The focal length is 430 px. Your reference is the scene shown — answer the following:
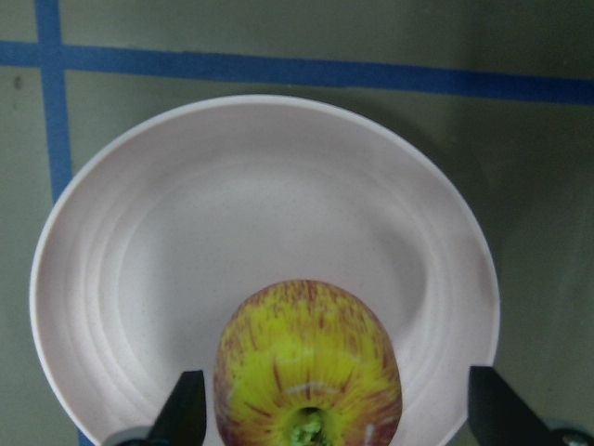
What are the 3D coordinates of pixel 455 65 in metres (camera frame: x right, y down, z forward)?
(0.063, -0.064, 0.175)

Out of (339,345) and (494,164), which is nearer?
(339,345)

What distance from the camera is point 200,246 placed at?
7.70 inches

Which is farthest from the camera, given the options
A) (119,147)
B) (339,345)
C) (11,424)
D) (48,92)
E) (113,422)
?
(11,424)

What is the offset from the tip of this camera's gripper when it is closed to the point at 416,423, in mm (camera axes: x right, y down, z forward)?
(43, 38, 44)

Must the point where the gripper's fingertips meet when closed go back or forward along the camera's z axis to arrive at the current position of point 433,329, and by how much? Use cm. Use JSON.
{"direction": "forward", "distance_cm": 4.0}

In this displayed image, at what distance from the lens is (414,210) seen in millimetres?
180

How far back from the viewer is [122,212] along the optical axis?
0.601 ft

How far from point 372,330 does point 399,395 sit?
0.023 m

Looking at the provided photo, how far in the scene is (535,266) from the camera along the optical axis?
201mm

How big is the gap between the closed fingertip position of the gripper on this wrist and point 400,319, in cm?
5.9

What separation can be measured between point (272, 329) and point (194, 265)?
0.068m

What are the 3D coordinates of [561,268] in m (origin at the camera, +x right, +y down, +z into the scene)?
(0.122, 0.022, 0.201)

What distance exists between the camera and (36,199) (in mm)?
196

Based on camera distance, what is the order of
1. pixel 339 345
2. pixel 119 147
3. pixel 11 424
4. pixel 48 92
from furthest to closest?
pixel 11 424
pixel 48 92
pixel 119 147
pixel 339 345

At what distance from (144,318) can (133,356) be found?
0.070ft

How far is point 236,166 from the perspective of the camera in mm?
182

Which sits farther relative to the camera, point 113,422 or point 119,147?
point 113,422

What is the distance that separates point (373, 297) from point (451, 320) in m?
0.036

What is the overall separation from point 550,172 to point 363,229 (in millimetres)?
85

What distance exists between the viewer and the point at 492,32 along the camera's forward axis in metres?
0.172

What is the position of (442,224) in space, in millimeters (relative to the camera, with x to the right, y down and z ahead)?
(58, 1, 177)

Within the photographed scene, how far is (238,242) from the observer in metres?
0.195

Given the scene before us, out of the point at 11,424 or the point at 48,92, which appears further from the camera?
the point at 11,424

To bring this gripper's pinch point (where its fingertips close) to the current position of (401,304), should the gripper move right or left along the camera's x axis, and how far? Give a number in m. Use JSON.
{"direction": "right", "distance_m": 0.036}

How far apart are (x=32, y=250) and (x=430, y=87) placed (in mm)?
196

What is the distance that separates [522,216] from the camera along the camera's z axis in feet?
0.636
